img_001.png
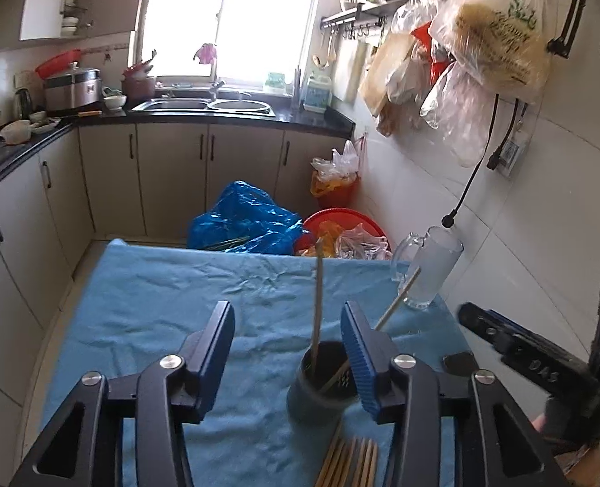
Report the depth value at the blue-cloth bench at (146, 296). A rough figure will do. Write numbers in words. Forty centimetres
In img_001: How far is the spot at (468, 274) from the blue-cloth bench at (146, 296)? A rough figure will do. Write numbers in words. Seventy-two centimetres
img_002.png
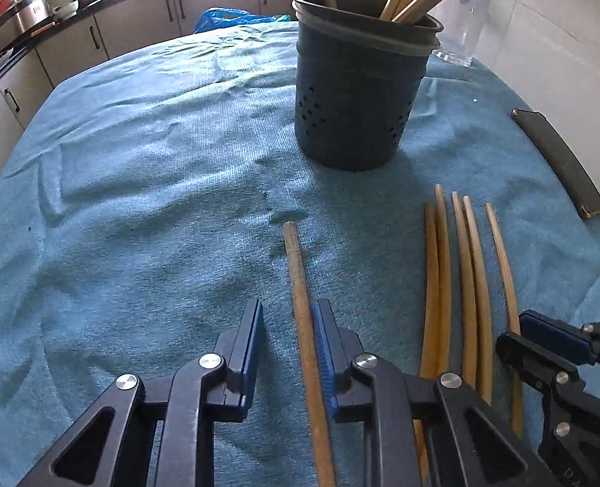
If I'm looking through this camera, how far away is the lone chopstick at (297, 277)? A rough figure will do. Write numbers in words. Fourteen centimetres
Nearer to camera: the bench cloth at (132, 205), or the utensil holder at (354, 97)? The utensil holder
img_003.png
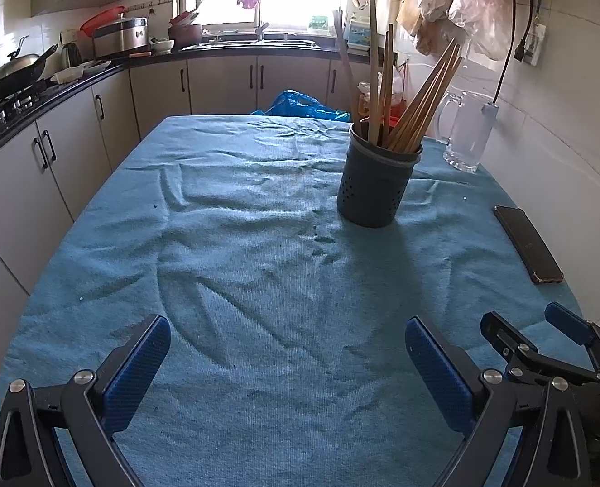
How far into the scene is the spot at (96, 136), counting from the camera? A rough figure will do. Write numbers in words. Ninety-five centimetres
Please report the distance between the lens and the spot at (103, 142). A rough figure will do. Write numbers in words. One hundred two centimetres
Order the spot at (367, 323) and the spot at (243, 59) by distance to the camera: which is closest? The spot at (367, 323)
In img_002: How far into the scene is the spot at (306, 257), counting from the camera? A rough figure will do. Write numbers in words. Fourteen centimetres
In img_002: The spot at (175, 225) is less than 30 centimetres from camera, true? Yes
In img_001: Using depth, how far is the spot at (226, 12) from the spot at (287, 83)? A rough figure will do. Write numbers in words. Sixty-six centimetres
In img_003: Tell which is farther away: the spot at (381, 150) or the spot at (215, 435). The spot at (381, 150)
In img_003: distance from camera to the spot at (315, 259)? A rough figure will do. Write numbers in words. Twenty-seven centimetres
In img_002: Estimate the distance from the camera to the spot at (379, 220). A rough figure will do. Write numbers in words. Sixteen centimetres
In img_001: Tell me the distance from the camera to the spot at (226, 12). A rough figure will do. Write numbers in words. One hundred twenty-eight centimetres
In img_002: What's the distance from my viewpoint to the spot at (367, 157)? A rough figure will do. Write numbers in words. Sixteen centimetres
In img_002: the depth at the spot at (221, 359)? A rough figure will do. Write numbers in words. Eight centimetres
